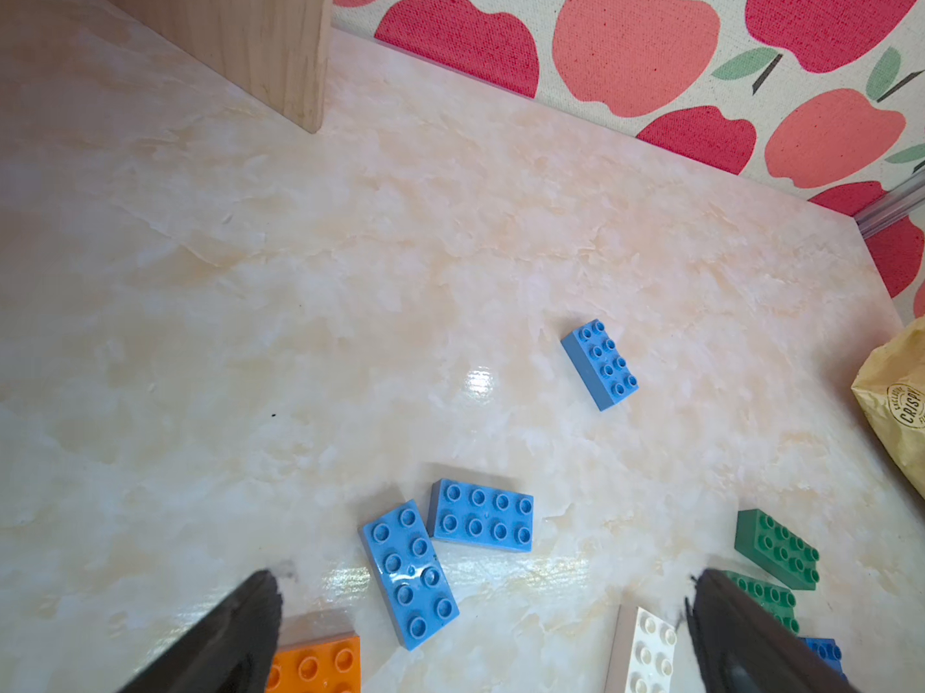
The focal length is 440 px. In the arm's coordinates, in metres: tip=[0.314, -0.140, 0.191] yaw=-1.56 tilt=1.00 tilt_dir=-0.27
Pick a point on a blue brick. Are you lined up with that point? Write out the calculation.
Blue brick: pixel (422, 603)
Going straight down, the gripper lands at: (365, 585)
Error right in the picture ≈ 0.028 m
Error up in the picture ≈ -0.008 m
Picture right, in the arm's axes = (cos(yaw), sin(yaw)) = (cos(-1.56), sin(-1.56)) = (0.011, -1.000)
Picture up, in the arm's axes = (-sin(yaw), cos(yaw)) = (1.000, 0.011)
Move = error right · picture right + error up · picture up = 0.028 · (0.011, -1.000) + (-0.008) · (1.000, 0.011) = (-0.008, -0.028) m
New position = tip + move = (0.314, -0.140) + (-0.008, -0.028) = (0.306, -0.168) m
Length of the move = √((-0.008)² + (-0.028)²) = 0.029 m
Lined up (within 0.02 m)? 0.029 ≥ 0.02, so no
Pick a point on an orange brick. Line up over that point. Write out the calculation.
Orange brick: pixel (314, 673)
Going straight down, the gripper lands at: (365, 585)
Error right in the picture ≈ -0.022 m
Error up in the picture ≈ -0.035 m
Picture right, in the arm's axes = (cos(yaw), sin(yaw)) = (cos(-1.56), sin(-1.56)) = (0.011, -1.000)
Picture up, in the arm's axes = (-sin(yaw), cos(yaw)) = (1.000, 0.011)
Move = error right · picture right + error up · picture up = -0.022 · (0.011, -1.000) + (-0.035) · (1.000, 0.011) = (-0.035, 0.022) m
New position = tip + move = (0.314, -0.140) + (-0.035, 0.022) = (0.279, -0.118) m
Length of the move = √((-0.035)² + 0.022²) = 0.041 m
Already lined up (within 0.02 m)? 0.041 ≥ 0.02, so no
